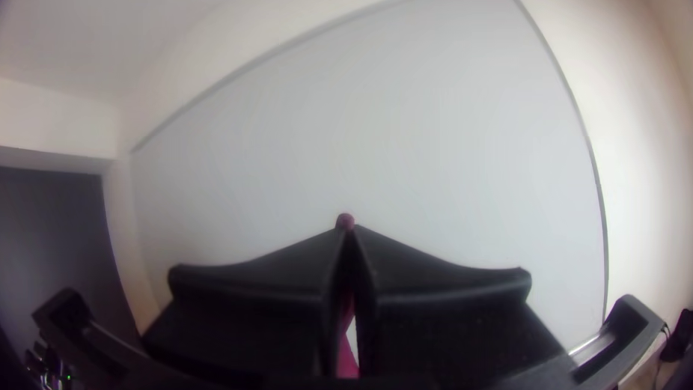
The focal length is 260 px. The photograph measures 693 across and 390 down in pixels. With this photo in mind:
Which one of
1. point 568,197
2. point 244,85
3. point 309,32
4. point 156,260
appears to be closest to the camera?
point 568,197

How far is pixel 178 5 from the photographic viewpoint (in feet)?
1.988

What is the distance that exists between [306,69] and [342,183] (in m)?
0.363

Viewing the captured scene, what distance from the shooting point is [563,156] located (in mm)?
519

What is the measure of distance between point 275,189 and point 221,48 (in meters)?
0.573

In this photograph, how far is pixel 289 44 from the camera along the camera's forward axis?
67.9cm

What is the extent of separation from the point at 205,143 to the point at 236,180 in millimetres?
212

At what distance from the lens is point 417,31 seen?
0.610m

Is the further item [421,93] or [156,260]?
[156,260]

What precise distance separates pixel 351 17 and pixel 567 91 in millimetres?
702

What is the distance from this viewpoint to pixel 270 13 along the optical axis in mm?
691

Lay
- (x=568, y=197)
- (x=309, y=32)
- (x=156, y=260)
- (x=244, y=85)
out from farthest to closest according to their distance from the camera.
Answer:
(x=156, y=260) > (x=244, y=85) > (x=309, y=32) > (x=568, y=197)

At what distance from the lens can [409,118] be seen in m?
0.635

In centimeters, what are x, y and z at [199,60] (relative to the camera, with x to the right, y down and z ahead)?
(-58.6, -50.8, 78.6)

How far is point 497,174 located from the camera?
582 mm

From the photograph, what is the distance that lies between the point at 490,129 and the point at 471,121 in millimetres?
55

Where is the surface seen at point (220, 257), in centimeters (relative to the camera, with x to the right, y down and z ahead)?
(-44.5, 23.1, 82.1)

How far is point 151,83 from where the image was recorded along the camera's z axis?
89.0 centimetres

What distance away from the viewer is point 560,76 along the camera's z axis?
498 millimetres

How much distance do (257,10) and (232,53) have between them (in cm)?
18.9

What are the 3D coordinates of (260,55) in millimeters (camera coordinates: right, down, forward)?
(-280, -440, 703)

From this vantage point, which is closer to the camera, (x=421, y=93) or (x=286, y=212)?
(x=421, y=93)

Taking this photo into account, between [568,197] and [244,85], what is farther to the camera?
[244,85]
